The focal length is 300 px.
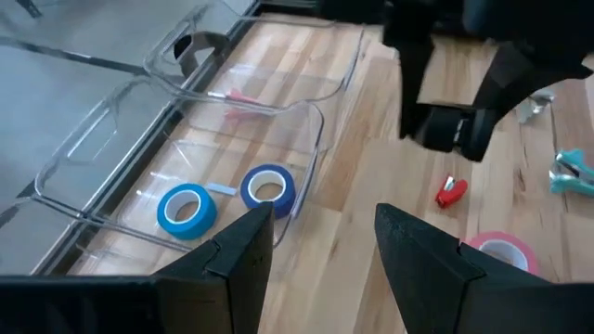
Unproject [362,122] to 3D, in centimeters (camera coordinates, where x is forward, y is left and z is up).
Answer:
(42.4, -8.9, 6.6)

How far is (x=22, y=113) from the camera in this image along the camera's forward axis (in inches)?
74.28

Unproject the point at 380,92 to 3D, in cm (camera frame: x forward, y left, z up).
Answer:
(45.3, -12.4, 11.7)

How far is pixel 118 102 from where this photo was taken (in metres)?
0.36

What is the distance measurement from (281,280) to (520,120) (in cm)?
37.1

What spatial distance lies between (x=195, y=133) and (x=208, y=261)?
1.335 ft

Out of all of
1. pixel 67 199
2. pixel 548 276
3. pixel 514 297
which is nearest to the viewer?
pixel 514 297

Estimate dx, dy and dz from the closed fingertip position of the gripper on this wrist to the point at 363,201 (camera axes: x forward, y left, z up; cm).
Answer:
(24.6, -6.6, -1.9)

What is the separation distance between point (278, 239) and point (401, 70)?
223 millimetres

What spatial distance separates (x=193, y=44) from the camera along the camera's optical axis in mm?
515

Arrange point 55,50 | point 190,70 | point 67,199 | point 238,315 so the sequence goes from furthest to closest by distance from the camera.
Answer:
point 55,50 → point 190,70 → point 67,199 → point 238,315

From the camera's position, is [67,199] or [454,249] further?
[67,199]

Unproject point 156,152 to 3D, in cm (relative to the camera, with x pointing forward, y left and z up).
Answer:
(42.7, 20.3, 2.4)

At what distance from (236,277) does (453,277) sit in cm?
4.6

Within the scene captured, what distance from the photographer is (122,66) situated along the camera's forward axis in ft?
6.82

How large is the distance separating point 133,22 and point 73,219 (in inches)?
103.95

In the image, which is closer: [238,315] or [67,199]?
[238,315]

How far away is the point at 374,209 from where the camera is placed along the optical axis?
0.35 meters

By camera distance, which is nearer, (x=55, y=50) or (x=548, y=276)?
(x=548, y=276)

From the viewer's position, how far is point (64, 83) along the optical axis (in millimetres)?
2035

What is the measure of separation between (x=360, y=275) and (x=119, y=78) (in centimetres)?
223.8

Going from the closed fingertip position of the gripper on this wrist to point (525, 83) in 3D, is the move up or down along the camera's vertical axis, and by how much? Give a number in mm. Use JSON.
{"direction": "up", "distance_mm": 67}

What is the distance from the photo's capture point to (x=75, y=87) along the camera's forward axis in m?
1.99

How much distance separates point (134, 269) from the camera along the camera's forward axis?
33.6 cm

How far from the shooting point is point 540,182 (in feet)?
1.13

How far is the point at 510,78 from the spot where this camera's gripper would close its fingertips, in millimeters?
145

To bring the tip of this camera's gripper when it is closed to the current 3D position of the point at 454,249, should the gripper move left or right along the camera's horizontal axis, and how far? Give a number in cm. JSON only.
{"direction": "right", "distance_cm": 2.7}
